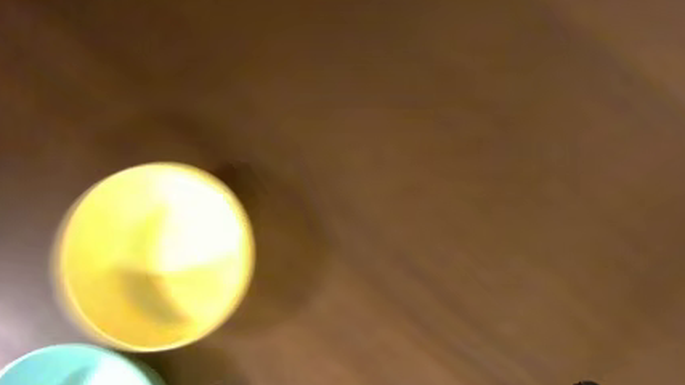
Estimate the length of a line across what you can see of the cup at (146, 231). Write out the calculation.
True size ≈ 12.1 cm
Endpoints: (131, 169), (175, 346)
Size in the image = √((175 - 131)² + (346 - 169)²) = 182 px
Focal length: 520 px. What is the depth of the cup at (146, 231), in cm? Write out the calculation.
Distance from the camera = focal length · true size / size in the image = 520 · 12.1 / 182 = 34.6 cm
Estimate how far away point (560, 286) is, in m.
0.385
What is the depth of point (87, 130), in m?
0.389
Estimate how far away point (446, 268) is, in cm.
38.4
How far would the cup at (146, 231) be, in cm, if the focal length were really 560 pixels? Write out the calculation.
Distance from the camera = focal length · true size / size in the image = 560 · 12.1 / 182 = 37.2 cm
